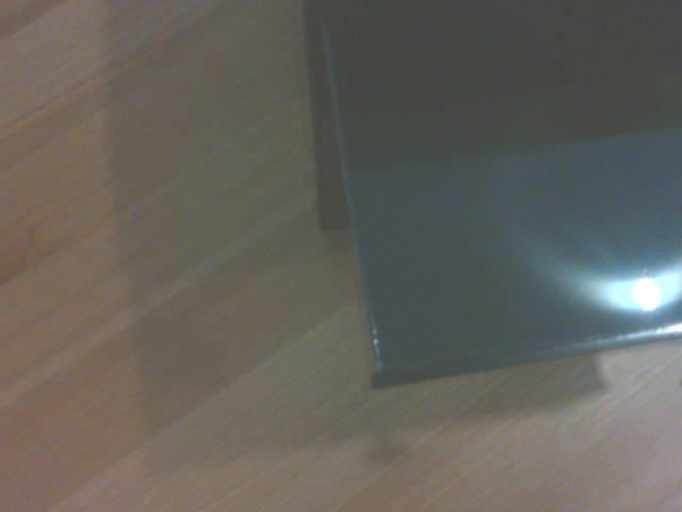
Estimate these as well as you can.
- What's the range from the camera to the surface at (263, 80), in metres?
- Maybe 0.307 metres.
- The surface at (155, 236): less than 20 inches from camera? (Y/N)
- Y
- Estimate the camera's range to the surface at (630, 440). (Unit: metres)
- 0.269 metres or so.
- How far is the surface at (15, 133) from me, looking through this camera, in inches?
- The depth is 11.8 inches.
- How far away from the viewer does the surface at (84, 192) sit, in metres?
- It's roughly 0.294 metres from the lens.
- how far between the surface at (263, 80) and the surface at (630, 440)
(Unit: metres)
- Looks like 0.226 metres.
